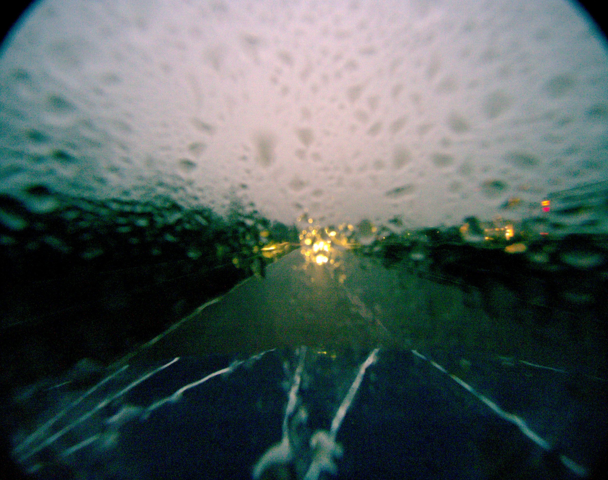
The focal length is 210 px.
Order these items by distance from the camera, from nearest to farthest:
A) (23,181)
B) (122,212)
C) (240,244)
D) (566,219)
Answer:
1. (23,181)
2. (122,212)
3. (240,244)
4. (566,219)

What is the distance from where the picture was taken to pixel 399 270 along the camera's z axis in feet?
35.9

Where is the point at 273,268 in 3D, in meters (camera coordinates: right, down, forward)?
(-2.01, 1.64, 13.58)

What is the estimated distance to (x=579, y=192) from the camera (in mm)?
54565

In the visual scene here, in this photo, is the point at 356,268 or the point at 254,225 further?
the point at 254,225

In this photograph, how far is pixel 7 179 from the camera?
705 centimetres

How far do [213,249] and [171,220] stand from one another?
5810mm

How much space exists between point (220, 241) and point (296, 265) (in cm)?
1161

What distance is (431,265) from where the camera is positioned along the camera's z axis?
10824 mm

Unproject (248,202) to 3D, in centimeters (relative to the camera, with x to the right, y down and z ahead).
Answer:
(-615, -433, 2314)

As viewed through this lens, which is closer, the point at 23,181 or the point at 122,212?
the point at 23,181

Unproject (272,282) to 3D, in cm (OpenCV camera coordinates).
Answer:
(-138, 168, 893)

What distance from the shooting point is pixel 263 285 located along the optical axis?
8400 mm

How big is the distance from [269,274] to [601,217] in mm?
80857

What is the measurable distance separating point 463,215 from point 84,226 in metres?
11.0

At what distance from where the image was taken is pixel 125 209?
11.4 metres

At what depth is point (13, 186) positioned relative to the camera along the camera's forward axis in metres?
6.94

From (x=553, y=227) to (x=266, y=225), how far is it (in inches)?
3331

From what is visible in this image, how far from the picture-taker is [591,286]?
14.4 ft

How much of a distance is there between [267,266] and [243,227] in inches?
532

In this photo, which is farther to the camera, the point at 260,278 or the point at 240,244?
the point at 240,244

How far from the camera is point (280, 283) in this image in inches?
337

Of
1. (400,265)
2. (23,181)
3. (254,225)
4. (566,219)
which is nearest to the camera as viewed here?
(23,181)
